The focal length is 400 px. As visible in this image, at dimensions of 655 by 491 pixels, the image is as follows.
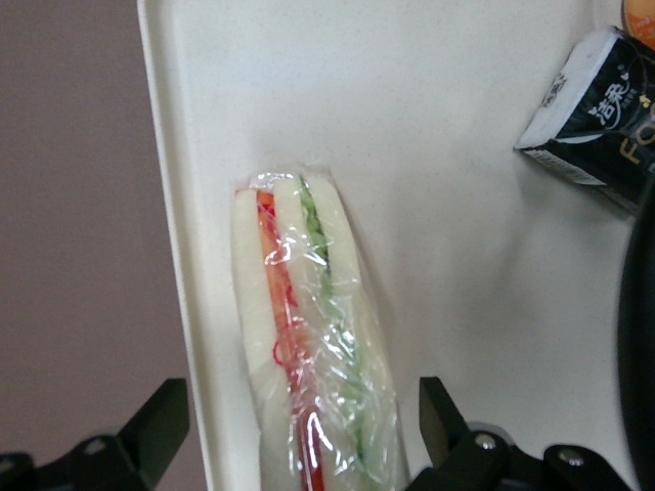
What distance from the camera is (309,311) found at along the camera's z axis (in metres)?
0.151

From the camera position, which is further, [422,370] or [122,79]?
[422,370]

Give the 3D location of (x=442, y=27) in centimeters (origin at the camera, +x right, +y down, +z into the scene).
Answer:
(4.9, -9.8, 17.5)

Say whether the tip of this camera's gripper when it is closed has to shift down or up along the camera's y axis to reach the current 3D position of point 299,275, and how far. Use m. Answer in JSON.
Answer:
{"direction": "up", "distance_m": 0.042}

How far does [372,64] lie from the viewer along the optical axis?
17.7cm

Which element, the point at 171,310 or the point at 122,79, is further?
the point at 171,310

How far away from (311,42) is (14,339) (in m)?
0.211

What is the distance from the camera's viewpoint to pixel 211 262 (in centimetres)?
19.4

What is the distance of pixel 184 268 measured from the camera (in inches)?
7.53

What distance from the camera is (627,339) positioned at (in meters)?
0.165

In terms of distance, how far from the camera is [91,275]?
197mm

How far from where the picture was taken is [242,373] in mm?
205

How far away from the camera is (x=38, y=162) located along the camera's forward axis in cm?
18.7

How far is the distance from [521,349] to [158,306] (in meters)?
0.189

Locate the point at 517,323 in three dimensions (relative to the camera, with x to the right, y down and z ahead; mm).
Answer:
(95, 40, 201)

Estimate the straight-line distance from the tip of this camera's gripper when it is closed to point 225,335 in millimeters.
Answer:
65

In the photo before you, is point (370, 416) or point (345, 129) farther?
point (345, 129)

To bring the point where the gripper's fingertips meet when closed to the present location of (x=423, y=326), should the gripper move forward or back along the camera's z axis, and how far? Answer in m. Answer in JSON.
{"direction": "forward", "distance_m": 0.046}

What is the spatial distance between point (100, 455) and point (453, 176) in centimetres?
16.9

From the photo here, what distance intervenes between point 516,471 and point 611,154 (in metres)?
0.130

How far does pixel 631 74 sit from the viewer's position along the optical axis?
151 millimetres

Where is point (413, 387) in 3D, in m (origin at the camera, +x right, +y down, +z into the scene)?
(0.043, 0.074, 0.207)

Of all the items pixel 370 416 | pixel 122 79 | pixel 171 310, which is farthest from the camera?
pixel 171 310

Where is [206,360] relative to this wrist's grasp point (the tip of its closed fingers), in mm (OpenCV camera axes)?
(-56, 6, 49)

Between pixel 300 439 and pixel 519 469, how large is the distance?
73 mm

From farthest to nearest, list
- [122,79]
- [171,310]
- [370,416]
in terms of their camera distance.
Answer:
[171,310] > [122,79] > [370,416]

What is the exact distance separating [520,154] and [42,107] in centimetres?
22.5
